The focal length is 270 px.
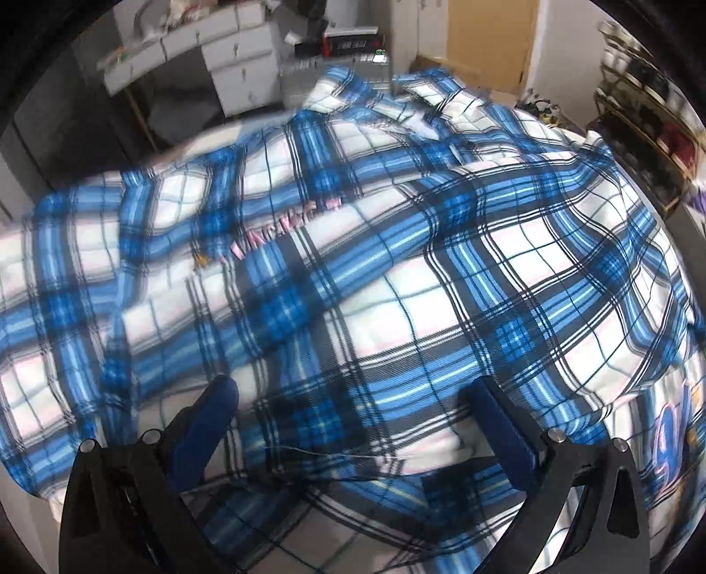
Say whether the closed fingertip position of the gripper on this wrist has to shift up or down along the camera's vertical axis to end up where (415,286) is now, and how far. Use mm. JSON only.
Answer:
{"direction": "up", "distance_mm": 41}

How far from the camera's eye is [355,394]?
0.103 m

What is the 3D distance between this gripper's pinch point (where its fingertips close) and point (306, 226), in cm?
7.7

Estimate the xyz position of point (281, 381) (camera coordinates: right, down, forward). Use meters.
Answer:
(-0.030, 0.034, 0.108)

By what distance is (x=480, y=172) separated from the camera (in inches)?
5.37

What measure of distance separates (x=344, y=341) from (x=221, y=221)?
0.379 feet

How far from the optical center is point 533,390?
9.6cm

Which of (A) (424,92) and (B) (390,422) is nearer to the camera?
(B) (390,422)

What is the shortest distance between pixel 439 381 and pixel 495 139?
209 millimetres

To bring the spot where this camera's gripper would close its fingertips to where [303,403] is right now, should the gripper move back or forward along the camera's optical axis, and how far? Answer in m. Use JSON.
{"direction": "back", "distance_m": 0.028}

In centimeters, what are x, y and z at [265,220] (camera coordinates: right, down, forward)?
(-5.3, -4.9, 15.5)

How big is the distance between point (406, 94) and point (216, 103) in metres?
1.400

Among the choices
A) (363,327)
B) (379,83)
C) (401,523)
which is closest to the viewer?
(401,523)

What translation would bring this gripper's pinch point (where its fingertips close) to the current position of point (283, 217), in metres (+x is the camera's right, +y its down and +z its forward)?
(-0.041, -0.084, 0.024)

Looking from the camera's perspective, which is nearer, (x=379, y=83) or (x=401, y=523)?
(x=401, y=523)

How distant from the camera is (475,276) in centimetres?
12.6

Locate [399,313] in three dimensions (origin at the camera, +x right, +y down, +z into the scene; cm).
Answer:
(2.1, 0.6, 12.0)

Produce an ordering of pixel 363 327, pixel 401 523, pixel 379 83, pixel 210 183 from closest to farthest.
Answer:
pixel 401 523, pixel 363 327, pixel 210 183, pixel 379 83

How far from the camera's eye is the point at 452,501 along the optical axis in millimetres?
80

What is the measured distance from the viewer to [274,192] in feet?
0.547

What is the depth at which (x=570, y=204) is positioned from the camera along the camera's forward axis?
0.147 meters

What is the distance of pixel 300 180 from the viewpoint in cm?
17.0

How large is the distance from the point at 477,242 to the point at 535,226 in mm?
50

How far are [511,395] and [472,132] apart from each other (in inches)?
8.36

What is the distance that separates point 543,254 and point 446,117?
16.5 centimetres

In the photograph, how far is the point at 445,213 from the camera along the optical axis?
13.0 cm

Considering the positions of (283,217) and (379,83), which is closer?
(283,217)
